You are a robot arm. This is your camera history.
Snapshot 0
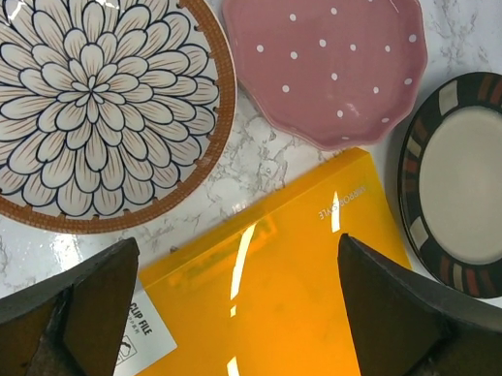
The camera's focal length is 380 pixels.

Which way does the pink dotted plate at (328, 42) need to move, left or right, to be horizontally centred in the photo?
left
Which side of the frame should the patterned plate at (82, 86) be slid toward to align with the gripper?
right
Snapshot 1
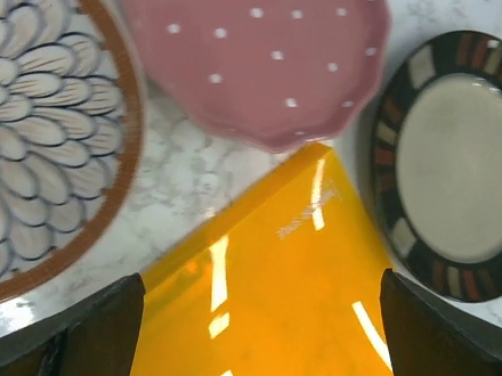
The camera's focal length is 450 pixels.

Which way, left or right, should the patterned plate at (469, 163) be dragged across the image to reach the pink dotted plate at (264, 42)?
left
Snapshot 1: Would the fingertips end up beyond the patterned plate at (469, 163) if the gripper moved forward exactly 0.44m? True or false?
true
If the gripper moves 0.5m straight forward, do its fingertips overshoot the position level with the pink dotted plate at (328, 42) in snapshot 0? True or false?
true
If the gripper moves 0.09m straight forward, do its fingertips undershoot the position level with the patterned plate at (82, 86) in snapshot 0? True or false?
true
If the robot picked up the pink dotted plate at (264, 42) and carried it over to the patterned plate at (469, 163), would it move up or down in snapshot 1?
down
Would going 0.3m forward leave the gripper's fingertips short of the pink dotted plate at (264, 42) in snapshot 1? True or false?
false
